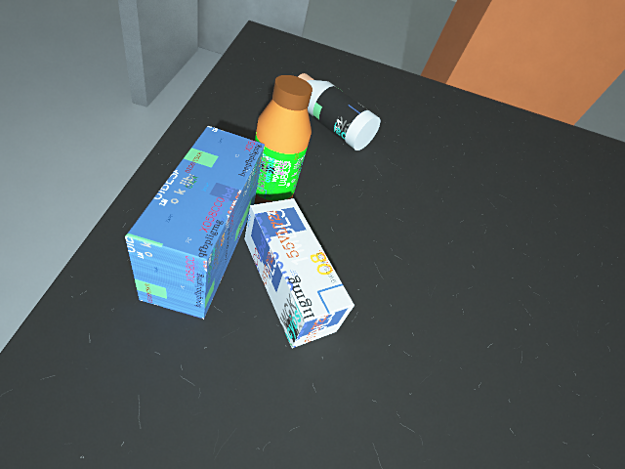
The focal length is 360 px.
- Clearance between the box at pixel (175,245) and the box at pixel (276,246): 0.004 m
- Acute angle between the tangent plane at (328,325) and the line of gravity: 0 degrees
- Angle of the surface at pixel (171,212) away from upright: 90 degrees
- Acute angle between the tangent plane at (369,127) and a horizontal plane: 89 degrees
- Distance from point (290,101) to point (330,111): 0.180 m
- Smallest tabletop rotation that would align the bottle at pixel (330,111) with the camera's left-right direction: 45 degrees
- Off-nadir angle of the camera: 43 degrees
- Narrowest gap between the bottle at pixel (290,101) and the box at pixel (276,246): 0.026 m
